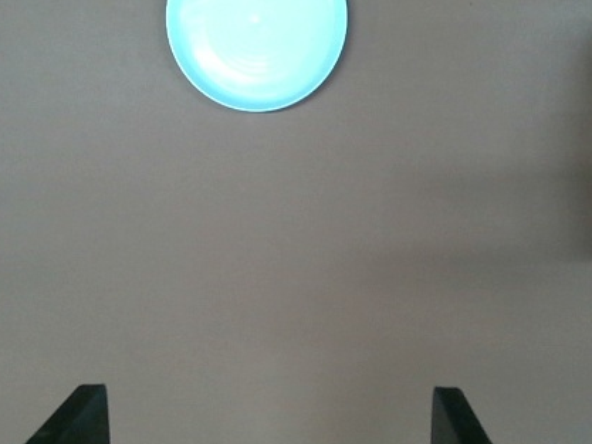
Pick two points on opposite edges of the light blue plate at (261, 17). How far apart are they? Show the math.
Real span: about 18.4 cm
Opposite edges: (166, 17), (347, 17)
Span in pixels = 347 - 166 = 181 px
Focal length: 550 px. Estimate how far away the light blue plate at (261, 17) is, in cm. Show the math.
Depth = focal length * real span / span in pixels = 550 * 18.4 / 181 = 55.9 cm
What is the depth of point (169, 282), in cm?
62.5
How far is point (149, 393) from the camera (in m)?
0.650
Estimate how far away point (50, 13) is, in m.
0.580
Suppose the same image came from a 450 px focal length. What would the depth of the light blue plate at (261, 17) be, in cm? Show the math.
Depth = focal length * real span / span in pixels = 450 * 18.4 / 181 = 45.7 cm
